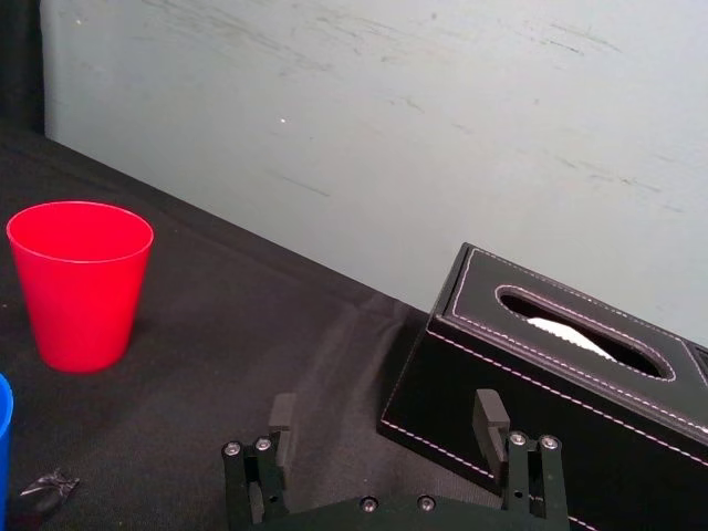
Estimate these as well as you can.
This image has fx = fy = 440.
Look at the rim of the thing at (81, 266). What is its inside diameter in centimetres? approximately 6 cm
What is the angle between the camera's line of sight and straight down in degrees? approximately 62 degrees
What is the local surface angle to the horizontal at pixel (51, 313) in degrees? approximately 83 degrees
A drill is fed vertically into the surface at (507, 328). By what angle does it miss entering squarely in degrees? approximately 2 degrees
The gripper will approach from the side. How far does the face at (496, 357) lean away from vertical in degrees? approximately 1 degree
